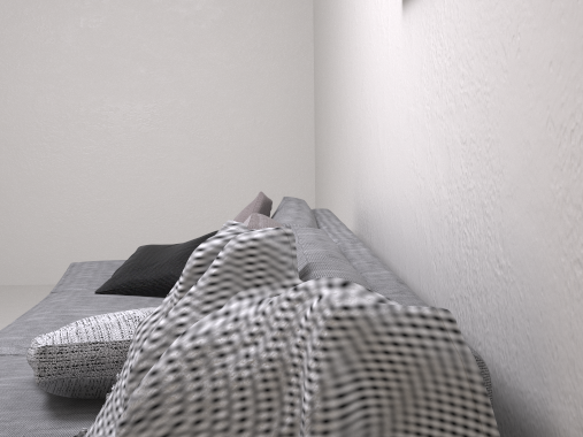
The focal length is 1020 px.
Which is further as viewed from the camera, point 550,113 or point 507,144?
point 507,144

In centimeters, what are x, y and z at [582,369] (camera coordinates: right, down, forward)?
(33, 17, 115)

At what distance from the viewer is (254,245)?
4.78 feet

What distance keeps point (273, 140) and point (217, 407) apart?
20.3 ft

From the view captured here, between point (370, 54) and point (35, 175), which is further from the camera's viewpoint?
point (35, 175)

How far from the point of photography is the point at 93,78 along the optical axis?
735 cm

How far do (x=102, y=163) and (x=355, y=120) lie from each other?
3783 millimetres

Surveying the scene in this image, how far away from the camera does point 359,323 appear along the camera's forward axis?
47.7 inches

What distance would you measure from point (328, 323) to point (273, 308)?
0.11 metres

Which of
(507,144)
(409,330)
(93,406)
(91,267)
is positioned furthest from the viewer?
(91,267)

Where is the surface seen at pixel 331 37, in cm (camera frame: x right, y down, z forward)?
(21, -96, 534)

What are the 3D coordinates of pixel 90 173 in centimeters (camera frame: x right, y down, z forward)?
(-145, -33, 739)

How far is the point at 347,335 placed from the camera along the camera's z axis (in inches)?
47.6

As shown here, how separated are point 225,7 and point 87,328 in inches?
221

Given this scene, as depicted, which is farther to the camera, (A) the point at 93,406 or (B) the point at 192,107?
(B) the point at 192,107

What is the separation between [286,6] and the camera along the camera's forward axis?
7.35m

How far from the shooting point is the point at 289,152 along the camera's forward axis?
742 cm

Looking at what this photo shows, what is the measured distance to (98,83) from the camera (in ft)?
24.1

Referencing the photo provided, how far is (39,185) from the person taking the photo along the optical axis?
24.2 feet

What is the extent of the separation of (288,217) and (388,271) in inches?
40.9

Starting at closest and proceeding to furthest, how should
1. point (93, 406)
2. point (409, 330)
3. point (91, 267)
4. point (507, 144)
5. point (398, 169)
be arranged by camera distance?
point (409, 330) → point (507, 144) → point (93, 406) → point (398, 169) → point (91, 267)

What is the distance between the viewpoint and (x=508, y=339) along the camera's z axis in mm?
1500

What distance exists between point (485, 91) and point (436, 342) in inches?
21.3
